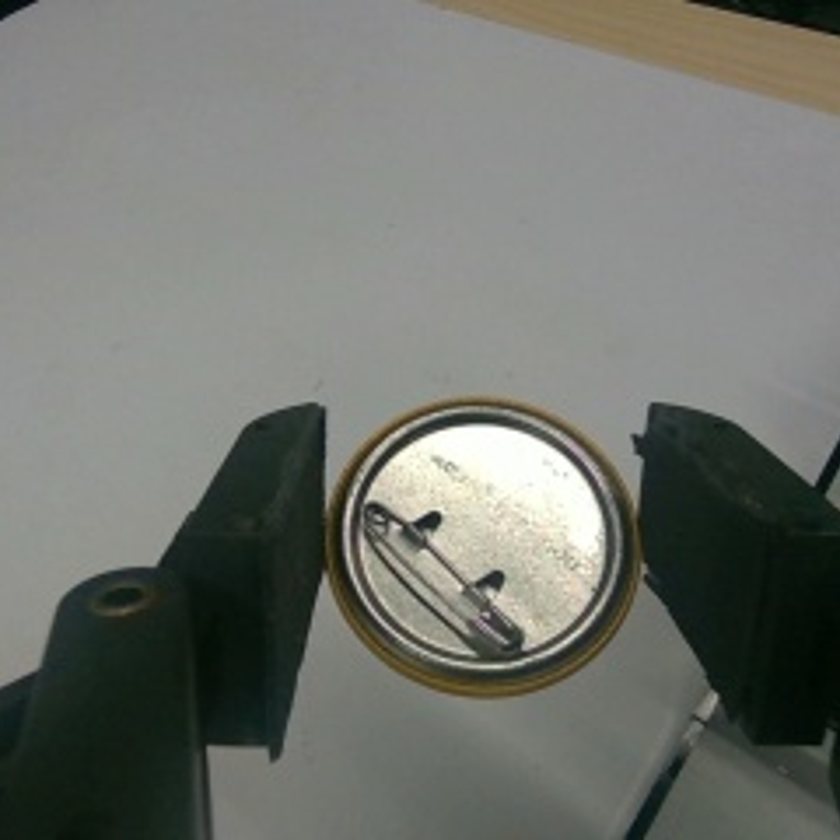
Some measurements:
**What's the actual width across the round gold-rimmed metal pin badge?**
around 0.035m

